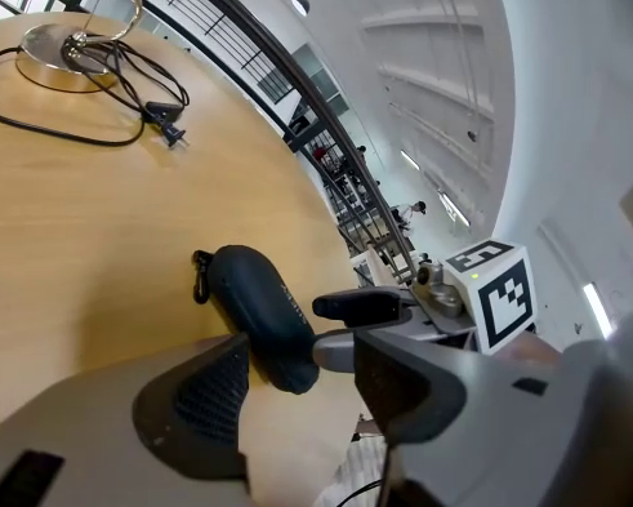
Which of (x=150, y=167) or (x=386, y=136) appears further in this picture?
(x=386, y=136)

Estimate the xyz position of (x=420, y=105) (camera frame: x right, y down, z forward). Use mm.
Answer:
(2550, -3416, 3646)

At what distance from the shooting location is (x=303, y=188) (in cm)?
61.5

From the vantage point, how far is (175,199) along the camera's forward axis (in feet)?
0.574

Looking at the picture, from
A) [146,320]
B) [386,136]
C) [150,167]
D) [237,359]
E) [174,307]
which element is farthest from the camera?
[386,136]

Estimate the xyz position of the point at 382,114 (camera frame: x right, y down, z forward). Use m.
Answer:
(2.025, -4.041, 4.869)

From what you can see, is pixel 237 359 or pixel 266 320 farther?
pixel 266 320

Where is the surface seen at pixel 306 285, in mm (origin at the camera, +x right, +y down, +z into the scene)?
(-18, 57, 343)

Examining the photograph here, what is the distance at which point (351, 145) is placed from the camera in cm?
97.5

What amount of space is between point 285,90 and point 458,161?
4705 mm

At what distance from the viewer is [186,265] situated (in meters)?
0.160

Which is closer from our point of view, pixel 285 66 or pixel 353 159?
pixel 285 66

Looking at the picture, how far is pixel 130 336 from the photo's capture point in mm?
95

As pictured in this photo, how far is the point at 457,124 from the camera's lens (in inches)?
119.73

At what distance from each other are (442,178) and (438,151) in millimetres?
761

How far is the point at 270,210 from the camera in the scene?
351 mm

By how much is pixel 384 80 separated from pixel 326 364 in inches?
255.23

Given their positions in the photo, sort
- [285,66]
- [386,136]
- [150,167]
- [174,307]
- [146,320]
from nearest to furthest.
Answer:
[146,320], [174,307], [150,167], [285,66], [386,136]

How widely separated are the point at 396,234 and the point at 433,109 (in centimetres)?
387.1

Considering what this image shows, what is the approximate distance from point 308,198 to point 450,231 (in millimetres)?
5665

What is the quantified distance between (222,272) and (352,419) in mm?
323

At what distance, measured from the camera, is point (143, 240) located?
0.130m

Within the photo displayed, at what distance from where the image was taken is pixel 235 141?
1.153 ft
